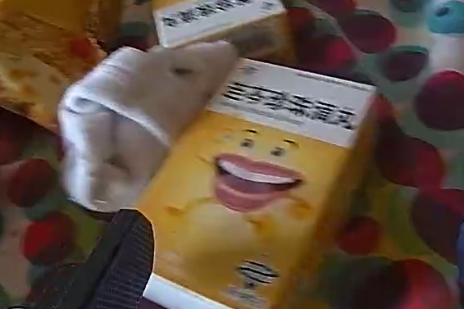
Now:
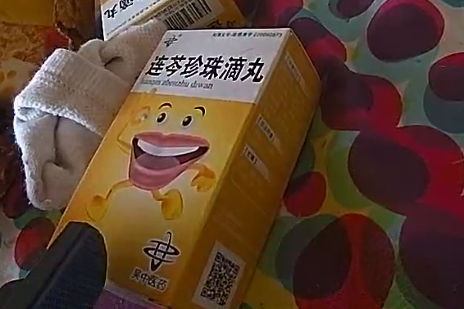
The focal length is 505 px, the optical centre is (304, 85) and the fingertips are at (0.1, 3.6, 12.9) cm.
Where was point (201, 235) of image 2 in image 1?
[297, 261]
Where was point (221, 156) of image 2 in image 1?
[317, 192]
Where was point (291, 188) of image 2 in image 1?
[344, 227]
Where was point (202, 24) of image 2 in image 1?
[264, 55]
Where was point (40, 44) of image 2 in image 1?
[63, 49]
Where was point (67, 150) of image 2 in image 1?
[127, 154]
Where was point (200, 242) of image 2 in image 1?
[294, 267]
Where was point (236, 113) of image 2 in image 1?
[330, 154]
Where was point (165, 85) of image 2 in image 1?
[247, 112]
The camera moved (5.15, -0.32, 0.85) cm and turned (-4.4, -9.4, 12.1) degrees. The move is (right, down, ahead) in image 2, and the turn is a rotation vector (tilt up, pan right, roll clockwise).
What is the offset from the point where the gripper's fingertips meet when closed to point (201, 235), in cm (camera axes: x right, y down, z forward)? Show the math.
Same point in image 1: (297, 261)
Lens distortion: small
Without the rotation = (297, 261) rotated by (4.4, 9.4, -12.1) degrees = (412, 210)
Parallax in x = 412 − 201 = 211 px
Pixels from centre = 412 − 304 = 108 px
Depth = (focal length × move right − pixels from centre × move ahead) ÷ parallax = (505 × 5.15 − 108 × 0.85) ÷ 211 = (2600.75 − 91.8) ÷ 211 = 2508.95 ÷ 211 = 11.9 cm
Right of the camera ≈ -2.5 cm
Down from the camera ≈ 3.7 cm
Offset = (right, down, depth) − fingertips = (-2.5, 3.7, 11.9) − (0.1, 3.6, 12.9) = (-2.6, 0.1, -1.0) cm
Between the fingers? maybe
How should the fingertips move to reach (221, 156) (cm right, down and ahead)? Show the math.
Same point in image 1: (317, 192)
Lens distortion: small
Without the rotation = (317, 192) rotated by (4.4, 9.4, -12.1) degrees = (418, 140)
Parallax in x = 418 − 221 = 197 px
Pixels from centre = 418 − 304 = 114 px
Depth = (focal length × move right − pixels from centre × move ahead) ÷ parallax = (505 × 5.15 − 114 × 0.85) ÷ 197 = (2600.75 − 96.9) ÷ 197 = 2503.85 ÷ 197 = 12.7 cm
Right of the camera = (x − centre x) × depth ÷ focal length = (221 − 304) × 12.7 ÷ 505 = -2.1 cm
Down from the camera = (y − centre y) × depth ÷ focal length = (156 − 85) × 12.7 ÷ 505 = 1.8 cm
Offset = (right, down, depth) − fingertips = (-2.1, 1.8, 12.7) − (0.1, 3.6, 12.9) = (-2.2, -1.8, -0.2) cm
Between the fingers? no
